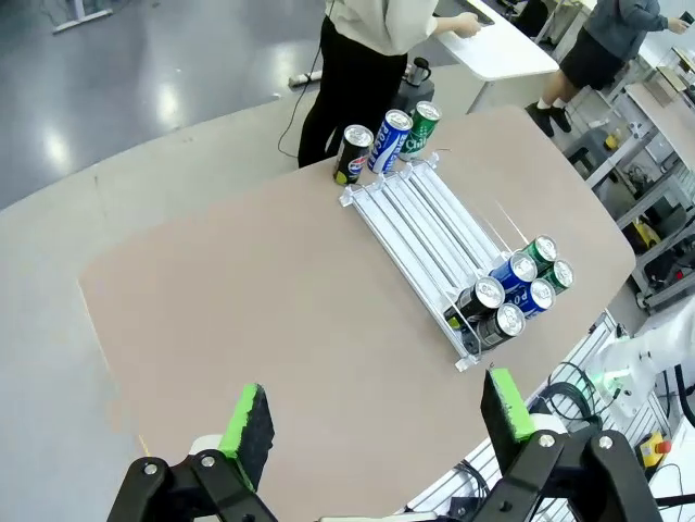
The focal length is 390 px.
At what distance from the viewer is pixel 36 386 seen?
114.0 centimetres

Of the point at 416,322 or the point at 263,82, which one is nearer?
the point at 416,322

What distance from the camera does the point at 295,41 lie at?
2353mm

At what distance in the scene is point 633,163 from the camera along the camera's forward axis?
9.080 ft

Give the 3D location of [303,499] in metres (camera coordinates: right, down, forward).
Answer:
(-0.061, 0.335, 0.494)

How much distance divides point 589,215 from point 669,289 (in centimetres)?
167.8

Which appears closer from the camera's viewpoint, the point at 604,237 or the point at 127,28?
the point at 604,237

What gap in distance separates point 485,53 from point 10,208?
7.141 ft

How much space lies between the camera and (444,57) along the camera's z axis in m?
2.69

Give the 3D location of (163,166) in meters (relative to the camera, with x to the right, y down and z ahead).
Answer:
(-0.868, -0.466, 1.695)

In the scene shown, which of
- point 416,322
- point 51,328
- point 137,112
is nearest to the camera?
point 416,322

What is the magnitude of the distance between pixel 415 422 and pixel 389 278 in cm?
24.5

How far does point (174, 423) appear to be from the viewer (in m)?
0.50

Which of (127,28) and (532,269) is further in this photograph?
(127,28)

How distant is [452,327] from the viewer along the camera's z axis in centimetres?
65.3

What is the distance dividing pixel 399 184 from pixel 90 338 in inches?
50.94

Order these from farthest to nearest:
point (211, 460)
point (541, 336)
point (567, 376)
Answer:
1. point (567, 376)
2. point (541, 336)
3. point (211, 460)

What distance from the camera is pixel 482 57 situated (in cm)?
114.8

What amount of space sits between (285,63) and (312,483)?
2340 millimetres

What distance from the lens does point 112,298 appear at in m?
0.55

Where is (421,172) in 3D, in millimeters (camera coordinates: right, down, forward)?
(157, -193, 794)

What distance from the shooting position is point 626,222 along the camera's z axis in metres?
1.97

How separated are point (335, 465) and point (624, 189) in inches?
127.63
